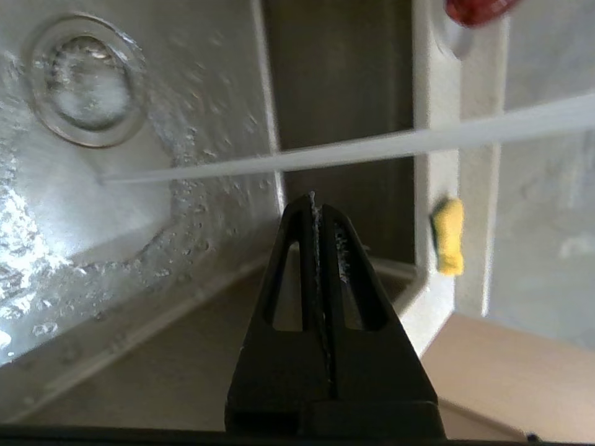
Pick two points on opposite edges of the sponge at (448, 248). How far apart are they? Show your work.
Physical size ≈ 9.8 cm
Edge pixels: (448, 200), (448, 275)
Size in pixels = 275 - 200 = 75 px
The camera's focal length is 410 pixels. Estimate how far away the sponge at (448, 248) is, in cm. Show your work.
Distance from the camera = focal length × physical size / size in pixels = 410 × 9.8 / 75 = 53.6 cm
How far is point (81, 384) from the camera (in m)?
0.409
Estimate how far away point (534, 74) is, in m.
0.471
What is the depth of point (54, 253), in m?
0.403
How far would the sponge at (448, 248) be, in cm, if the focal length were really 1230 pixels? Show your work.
Distance from the camera = focal length × physical size / size in pixels = 1230 × 9.8 / 75 = 160.7 cm
